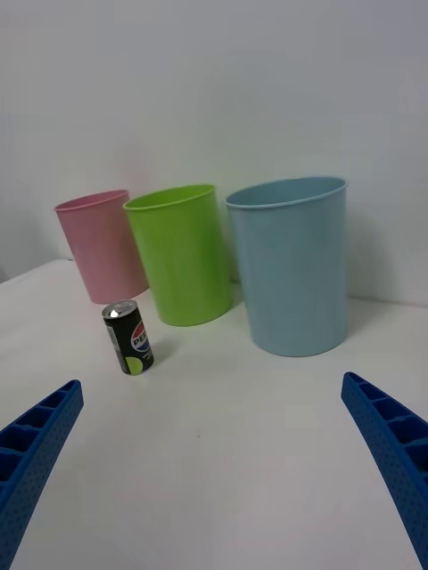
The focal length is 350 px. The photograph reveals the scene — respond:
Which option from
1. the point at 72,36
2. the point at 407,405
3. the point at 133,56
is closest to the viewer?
the point at 407,405

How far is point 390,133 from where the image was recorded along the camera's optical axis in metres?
0.473

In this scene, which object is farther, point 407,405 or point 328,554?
point 407,405

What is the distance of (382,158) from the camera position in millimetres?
492

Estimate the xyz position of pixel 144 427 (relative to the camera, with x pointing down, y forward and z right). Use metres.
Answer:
(0.172, 0.427, -0.081)

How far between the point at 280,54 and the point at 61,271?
2.795 feet

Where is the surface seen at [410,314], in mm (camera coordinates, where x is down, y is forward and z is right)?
(42, 537, 309)

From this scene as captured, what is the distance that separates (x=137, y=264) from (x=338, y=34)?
551 millimetres

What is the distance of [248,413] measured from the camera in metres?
0.418

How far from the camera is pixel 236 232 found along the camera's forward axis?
45.8 centimetres

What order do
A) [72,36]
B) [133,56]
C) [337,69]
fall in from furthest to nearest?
[72,36] → [133,56] → [337,69]

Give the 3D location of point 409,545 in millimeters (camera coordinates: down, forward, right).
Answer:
(198, 267, 153)

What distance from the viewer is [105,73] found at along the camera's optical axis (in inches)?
27.76

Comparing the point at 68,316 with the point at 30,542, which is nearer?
the point at 30,542

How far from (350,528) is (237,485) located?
103 millimetres

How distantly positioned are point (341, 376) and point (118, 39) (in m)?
0.705

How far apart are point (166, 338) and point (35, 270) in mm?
748

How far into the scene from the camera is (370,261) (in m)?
0.571

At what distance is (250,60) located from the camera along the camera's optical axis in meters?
0.534

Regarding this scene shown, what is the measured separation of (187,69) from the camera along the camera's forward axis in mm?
599

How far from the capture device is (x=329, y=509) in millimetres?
300

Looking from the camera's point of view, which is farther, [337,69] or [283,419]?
[337,69]

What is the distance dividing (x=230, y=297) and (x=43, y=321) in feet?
1.373
